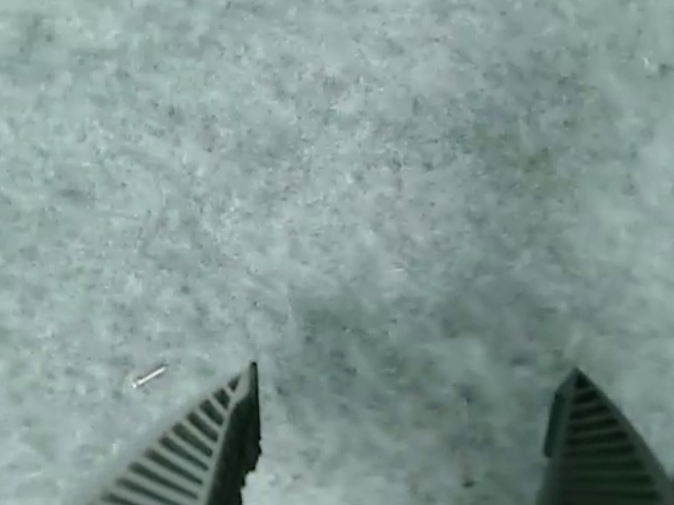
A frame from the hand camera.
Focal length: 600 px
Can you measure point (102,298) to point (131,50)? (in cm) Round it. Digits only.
5
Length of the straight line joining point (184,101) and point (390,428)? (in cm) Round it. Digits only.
9
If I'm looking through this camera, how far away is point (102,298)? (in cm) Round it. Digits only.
13
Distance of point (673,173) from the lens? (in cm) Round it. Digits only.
14
